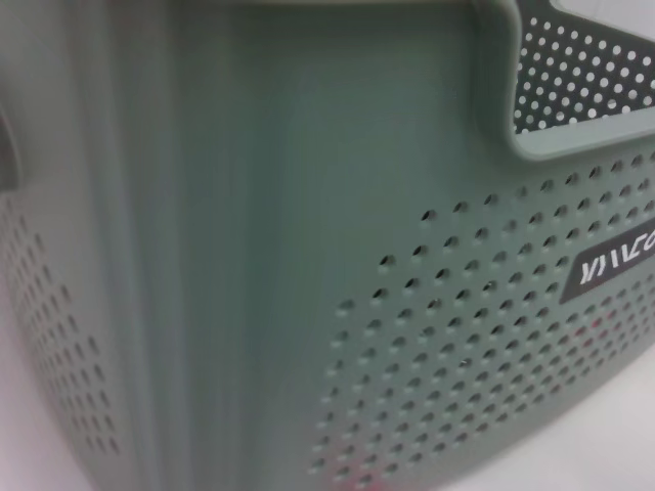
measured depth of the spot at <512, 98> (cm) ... 13
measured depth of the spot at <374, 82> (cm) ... 12
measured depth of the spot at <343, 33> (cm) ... 11
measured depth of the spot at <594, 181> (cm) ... 18
